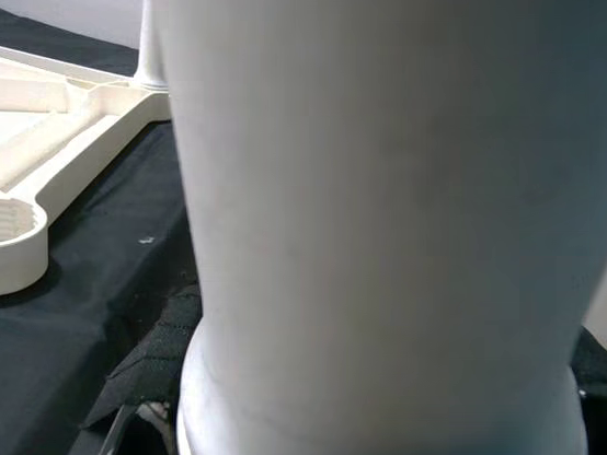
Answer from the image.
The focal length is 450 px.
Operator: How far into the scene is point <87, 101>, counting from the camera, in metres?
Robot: 0.449 m
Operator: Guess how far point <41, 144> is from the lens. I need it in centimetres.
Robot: 36.3 cm
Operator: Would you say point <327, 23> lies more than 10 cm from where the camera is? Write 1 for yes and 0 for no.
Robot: 0
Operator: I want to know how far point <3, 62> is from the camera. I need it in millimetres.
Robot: 457 mm
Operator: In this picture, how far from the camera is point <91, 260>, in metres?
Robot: 0.282 m
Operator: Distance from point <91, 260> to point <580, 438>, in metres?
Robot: 0.280 m
